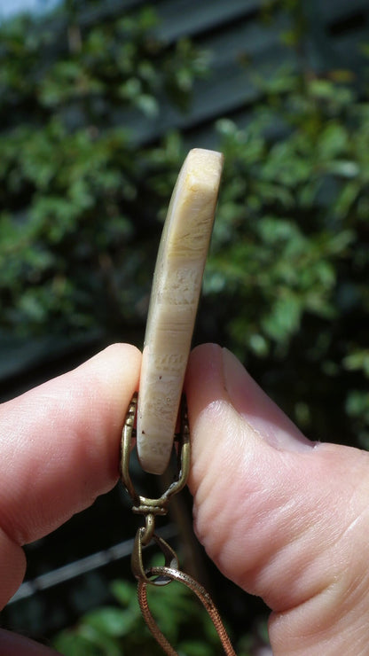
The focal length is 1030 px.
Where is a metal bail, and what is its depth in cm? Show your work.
Position in the image: (182, 463)
Opposite edges: (152, 513), (183, 394)
Apparent span = sqrt((183 - 152)^2 + (513 - 394)^2) = 123 px
Actual span: about 1.7 cm
Distance = focal length * actual span / apparent span = 1030 * 1.7 / 123 = 14.2 cm
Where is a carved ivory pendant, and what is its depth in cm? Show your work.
Position in the image: (174, 305)
Opposite edges: (147, 470), (200, 151)
Apparent span = sqrt((200 - 147)^2 + (470 - 151)^2) = 323 px
Actual span: about 4.0 cm
Distance = focal length * actual span / apparent span = 1030 * 4.0 / 323 = 12.8 cm
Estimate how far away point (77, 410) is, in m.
0.145
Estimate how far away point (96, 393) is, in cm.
14.5
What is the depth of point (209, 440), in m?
0.141
